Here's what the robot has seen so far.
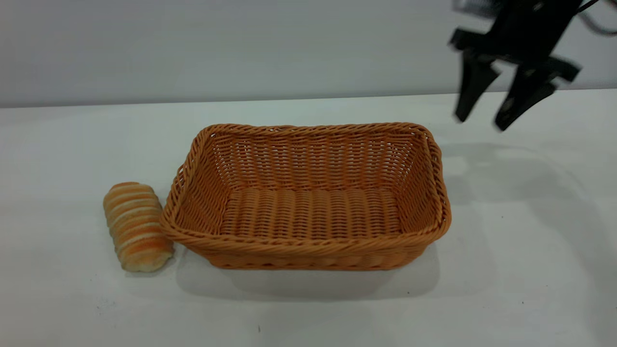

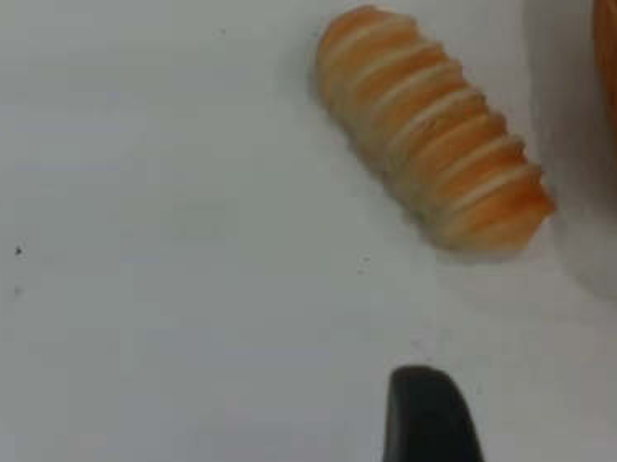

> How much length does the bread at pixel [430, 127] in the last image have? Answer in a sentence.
The true length of the bread at pixel [430, 127] in the last image, not its pixel size, is 14.7 centimeters.
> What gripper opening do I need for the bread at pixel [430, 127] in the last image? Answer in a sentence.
The width across the bread at pixel [430, 127] in the last image works out to 6.3 centimeters.
